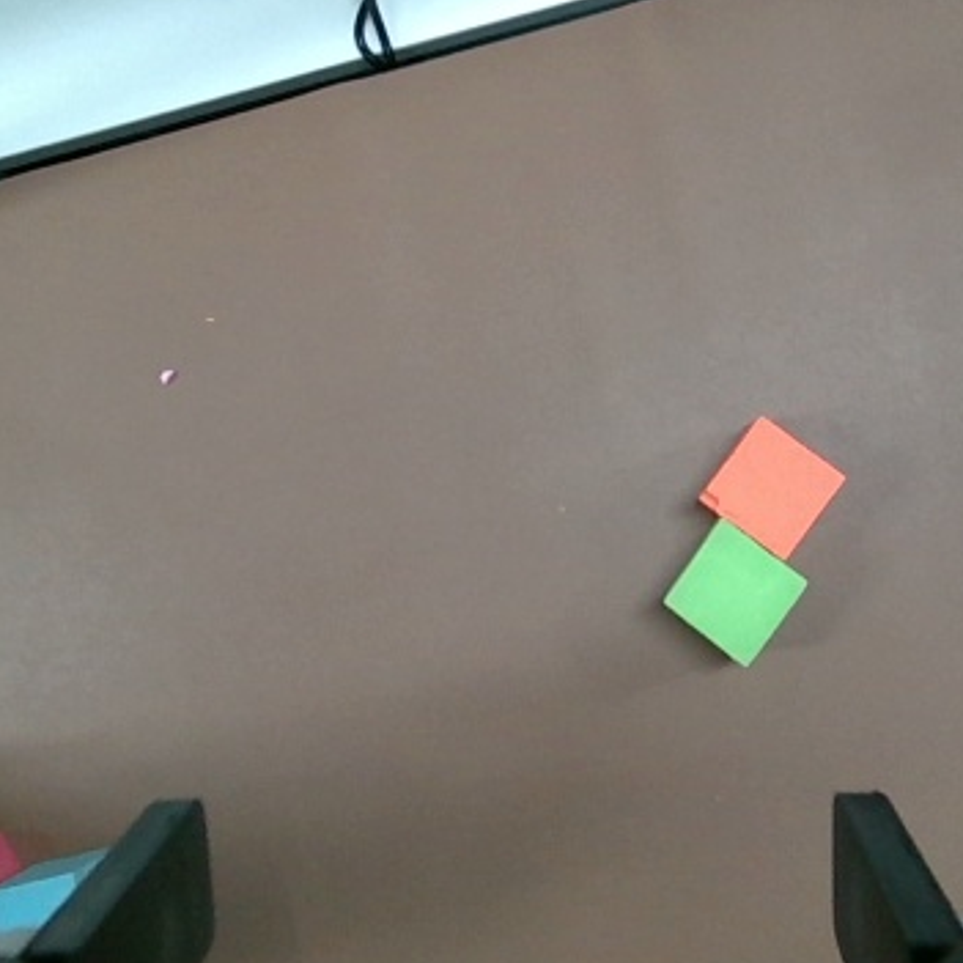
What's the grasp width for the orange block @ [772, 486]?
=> 2.3 inches
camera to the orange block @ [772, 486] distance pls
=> 23.4 inches
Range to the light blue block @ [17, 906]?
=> 23.4 inches
